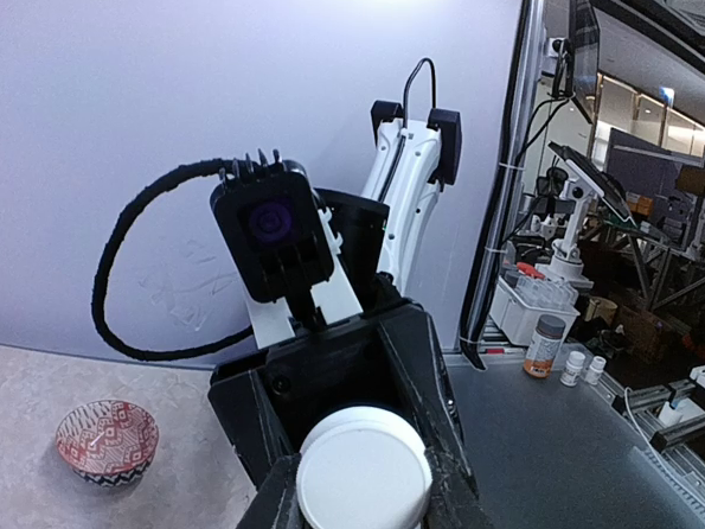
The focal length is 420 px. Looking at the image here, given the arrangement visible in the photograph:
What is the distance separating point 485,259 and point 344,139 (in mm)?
315

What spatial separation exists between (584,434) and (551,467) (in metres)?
0.117

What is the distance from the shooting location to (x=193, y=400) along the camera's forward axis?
0.532 metres

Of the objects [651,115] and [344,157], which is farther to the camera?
[651,115]

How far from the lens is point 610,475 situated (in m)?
0.456

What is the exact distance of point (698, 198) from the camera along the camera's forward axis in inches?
102.91

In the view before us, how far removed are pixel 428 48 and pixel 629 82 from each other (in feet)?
14.581

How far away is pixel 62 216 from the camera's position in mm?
561

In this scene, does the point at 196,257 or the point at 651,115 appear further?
the point at 651,115

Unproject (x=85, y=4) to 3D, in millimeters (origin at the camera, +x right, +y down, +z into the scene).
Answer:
(-405, -394, 458)

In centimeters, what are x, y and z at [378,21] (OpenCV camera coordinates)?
(3.8, -36.2, 55.4)

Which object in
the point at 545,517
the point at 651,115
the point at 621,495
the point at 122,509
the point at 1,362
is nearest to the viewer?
the point at 122,509

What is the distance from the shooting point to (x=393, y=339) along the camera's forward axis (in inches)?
6.76

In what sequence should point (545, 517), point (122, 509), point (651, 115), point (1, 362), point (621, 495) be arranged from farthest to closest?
point (651, 115) > point (1, 362) > point (621, 495) > point (545, 517) > point (122, 509)

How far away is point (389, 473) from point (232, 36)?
60.9cm

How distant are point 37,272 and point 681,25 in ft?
15.837

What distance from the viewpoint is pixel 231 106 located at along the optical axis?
1.843 ft

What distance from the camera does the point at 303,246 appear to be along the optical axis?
181 millimetres

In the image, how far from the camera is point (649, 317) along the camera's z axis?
8.709ft

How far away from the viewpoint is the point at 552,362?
687 mm

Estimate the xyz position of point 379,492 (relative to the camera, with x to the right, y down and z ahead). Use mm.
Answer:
(5, 46, 75)

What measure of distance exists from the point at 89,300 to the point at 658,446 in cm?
96.5

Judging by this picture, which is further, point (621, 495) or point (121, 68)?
point (121, 68)
